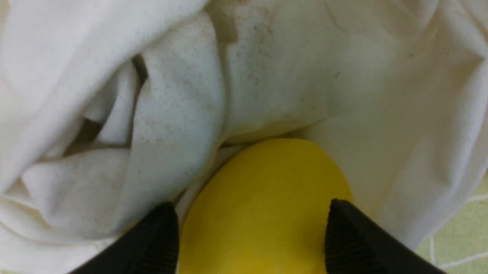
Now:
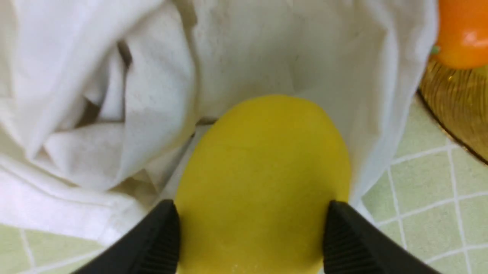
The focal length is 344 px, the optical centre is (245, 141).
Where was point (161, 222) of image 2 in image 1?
on the gripper
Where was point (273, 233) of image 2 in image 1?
out of view
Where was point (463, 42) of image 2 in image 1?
out of view
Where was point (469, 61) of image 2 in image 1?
out of view
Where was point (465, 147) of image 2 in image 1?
out of view
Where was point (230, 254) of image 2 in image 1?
out of view
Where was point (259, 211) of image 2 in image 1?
out of view
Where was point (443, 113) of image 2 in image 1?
out of view
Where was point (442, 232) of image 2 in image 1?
out of view
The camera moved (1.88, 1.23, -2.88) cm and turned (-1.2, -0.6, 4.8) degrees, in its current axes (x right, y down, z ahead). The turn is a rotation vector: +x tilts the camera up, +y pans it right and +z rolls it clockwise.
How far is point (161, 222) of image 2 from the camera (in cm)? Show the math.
Same point in image 1: it moves with the camera, so can't triangulate
Depth: about 9.8 cm
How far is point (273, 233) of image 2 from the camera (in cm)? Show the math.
Same point in image 1: out of view, so can't triangulate
Depth: about 10.7 cm
